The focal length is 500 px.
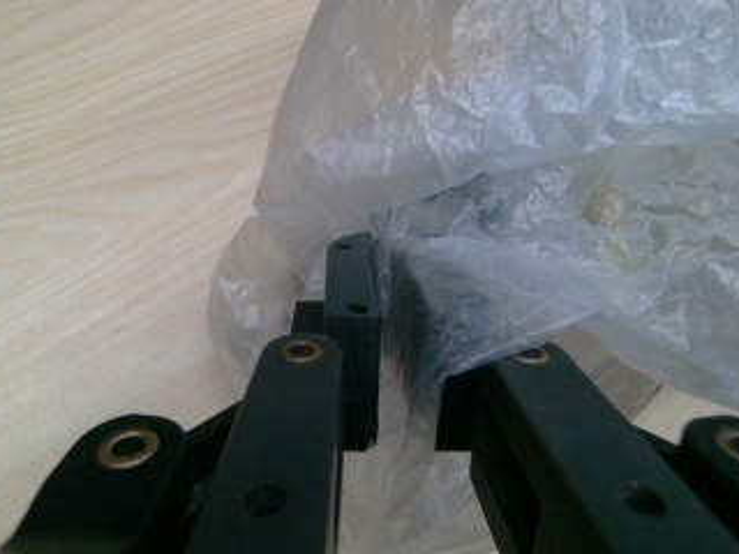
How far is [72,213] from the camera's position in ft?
0.677

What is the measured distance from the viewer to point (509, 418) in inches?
2.48

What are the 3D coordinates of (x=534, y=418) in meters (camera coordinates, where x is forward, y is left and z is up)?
(0.059, -0.019, -0.017)

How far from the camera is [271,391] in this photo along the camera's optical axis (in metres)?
0.063

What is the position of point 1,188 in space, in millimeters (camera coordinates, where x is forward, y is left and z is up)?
(204, 155, 37)

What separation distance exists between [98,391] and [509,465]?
162mm

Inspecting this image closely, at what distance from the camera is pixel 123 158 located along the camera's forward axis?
0.225 metres

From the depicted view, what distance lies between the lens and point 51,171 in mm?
213

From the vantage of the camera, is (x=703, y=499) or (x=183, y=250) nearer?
(x=703, y=499)

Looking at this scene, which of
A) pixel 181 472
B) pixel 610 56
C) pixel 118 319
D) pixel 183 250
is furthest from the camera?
pixel 183 250

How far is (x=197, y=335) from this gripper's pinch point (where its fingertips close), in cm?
11.4

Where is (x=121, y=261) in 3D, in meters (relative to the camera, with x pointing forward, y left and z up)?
(0.202, 0.102, 0.006)

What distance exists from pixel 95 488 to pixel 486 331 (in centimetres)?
5.4

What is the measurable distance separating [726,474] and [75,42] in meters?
0.306

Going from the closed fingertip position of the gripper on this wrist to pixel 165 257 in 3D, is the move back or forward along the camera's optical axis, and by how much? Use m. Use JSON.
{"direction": "forward", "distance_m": 0.096}

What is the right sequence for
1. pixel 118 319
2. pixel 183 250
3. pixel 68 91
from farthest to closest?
pixel 68 91, pixel 183 250, pixel 118 319

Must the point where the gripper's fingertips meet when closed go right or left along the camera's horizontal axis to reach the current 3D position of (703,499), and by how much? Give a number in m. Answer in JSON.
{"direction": "right", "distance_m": 0.031}

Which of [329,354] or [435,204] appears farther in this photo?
[435,204]

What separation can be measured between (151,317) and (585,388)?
17.2 centimetres

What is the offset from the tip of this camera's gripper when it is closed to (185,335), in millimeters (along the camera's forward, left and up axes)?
(82, 78, -21)

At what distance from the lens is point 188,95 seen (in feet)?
0.824

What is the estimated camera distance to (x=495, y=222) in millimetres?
105

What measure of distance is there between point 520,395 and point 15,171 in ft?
0.762

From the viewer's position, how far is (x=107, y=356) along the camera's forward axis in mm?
183

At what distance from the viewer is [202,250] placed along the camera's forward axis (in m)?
0.213

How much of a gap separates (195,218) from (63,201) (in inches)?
2.15

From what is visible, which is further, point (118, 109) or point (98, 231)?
point (118, 109)
